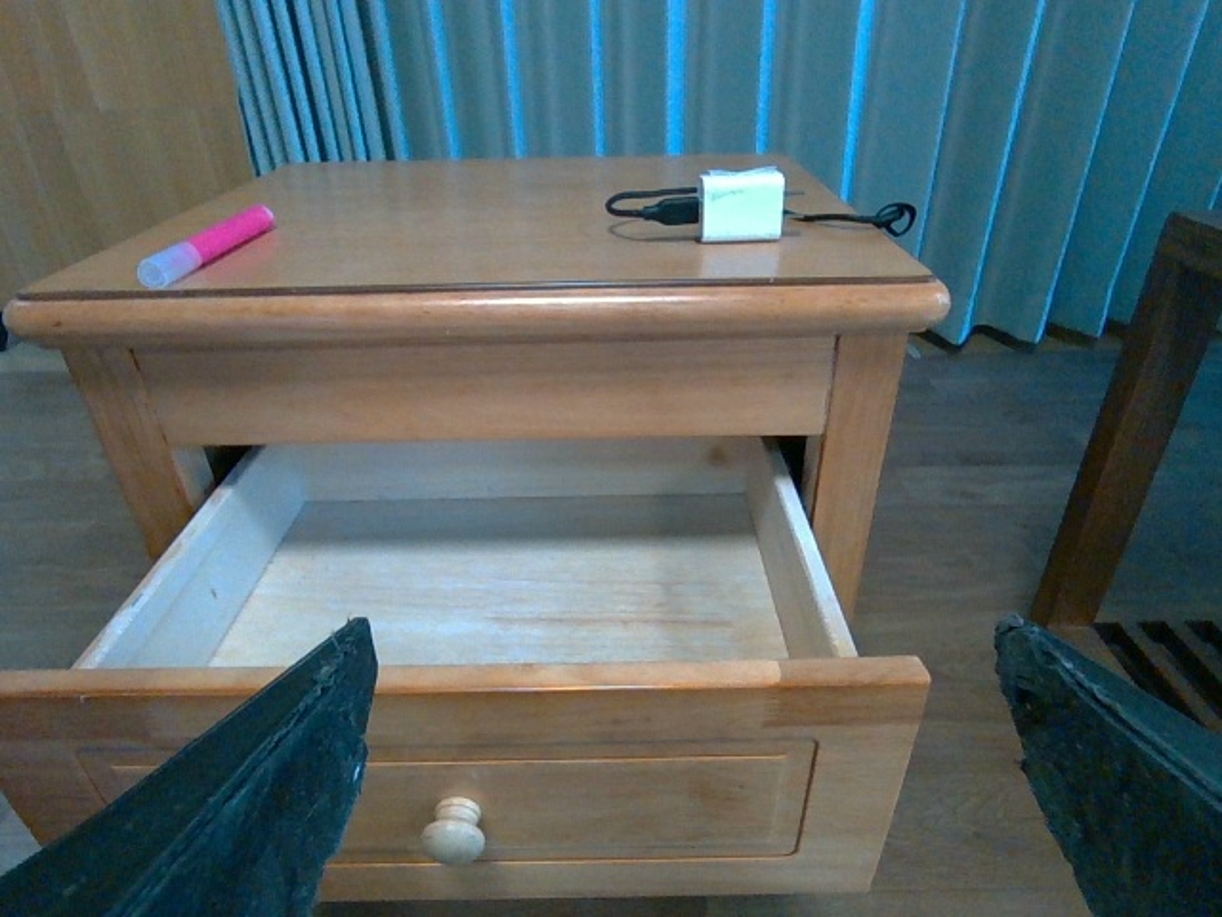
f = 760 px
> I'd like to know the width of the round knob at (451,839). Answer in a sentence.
The width across the round knob at (451,839) works out to 2.2 cm.
